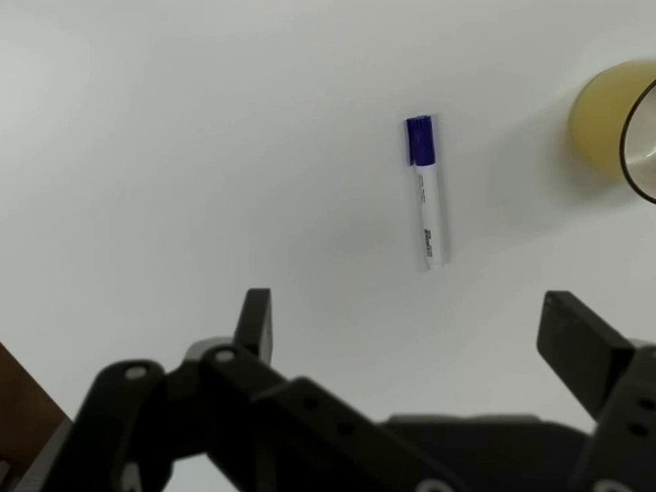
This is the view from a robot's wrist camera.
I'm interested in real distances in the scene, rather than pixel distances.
[INFO] est. distance the spot at pixel column 119, row 168 to the spot at pixel column 564, row 31: 36.3cm
[INFO] the spot at pixel column 349, row 157 range from camera: 41.3cm
[INFO] the spot at pixel column 646, row 410 camera distance: 9.1cm
[INFO] the spot at pixel column 119, row 168 camera depth: 41.4cm
[INFO] lens-to-spot at pixel column 378, row 352 distance: 48.9cm
[INFO] deeper of the spot at pixel column 5, row 331 and the spot at pixel column 562, row 105: the spot at pixel column 5, row 331
